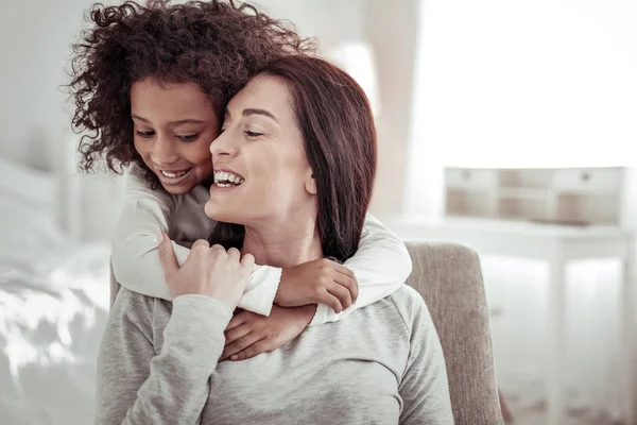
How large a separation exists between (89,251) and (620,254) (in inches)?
72.0

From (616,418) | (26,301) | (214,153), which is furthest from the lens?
(616,418)

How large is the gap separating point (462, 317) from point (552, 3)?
84.8 inches

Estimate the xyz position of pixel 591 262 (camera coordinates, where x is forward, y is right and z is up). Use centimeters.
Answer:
(290, 105, -19)

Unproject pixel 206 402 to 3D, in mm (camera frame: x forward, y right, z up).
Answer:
(850, -126, -213)

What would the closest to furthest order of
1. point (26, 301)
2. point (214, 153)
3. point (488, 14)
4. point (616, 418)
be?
1. point (214, 153)
2. point (26, 301)
3. point (616, 418)
4. point (488, 14)

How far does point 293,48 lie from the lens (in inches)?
40.9

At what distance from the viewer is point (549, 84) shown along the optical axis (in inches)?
119

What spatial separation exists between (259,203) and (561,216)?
85.7 inches

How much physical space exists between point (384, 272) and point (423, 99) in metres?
2.63

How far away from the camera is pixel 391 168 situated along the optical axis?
387cm

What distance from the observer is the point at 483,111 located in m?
3.27

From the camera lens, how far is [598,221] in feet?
9.09

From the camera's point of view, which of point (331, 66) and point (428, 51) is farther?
point (428, 51)

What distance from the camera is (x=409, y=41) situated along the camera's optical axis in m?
3.71

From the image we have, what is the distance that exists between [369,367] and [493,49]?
2557 millimetres

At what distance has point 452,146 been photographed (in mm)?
3408

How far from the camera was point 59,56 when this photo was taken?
3293mm

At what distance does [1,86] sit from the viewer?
316cm

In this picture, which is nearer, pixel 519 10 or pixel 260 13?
pixel 260 13

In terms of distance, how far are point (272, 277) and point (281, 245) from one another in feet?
0.32

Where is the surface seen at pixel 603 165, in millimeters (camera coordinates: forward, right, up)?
(2844, 1071, 178)

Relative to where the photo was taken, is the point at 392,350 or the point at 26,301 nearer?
the point at 392,350
